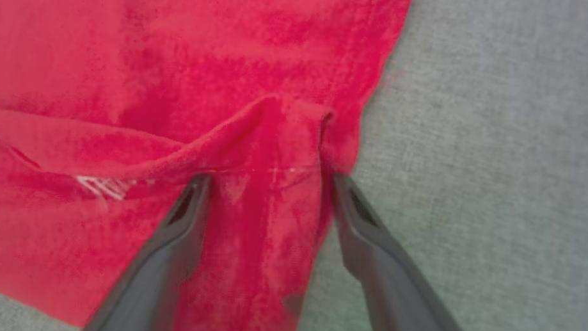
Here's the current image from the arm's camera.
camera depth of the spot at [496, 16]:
12.2 cm
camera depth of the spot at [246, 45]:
11.8 cm
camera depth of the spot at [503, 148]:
11.0 cm
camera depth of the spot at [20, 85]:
12.1 cm
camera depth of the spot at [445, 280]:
10.2 cm
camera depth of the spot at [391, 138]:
11.1 cm
